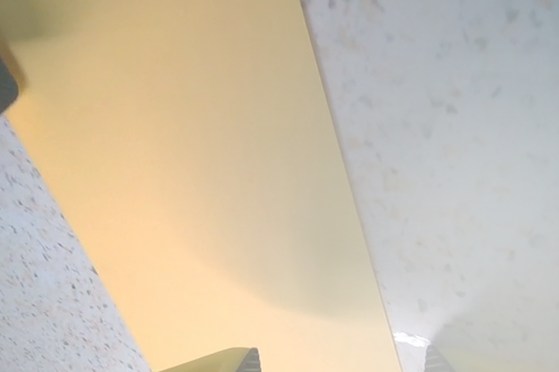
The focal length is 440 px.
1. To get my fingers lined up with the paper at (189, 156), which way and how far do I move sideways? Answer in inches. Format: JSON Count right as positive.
{"right_in": -1.4}
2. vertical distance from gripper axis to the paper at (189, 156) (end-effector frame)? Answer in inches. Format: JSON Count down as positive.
{"down_in": -1.5}
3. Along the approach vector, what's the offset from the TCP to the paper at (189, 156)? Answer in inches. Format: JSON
{"answer_in": 1.1}
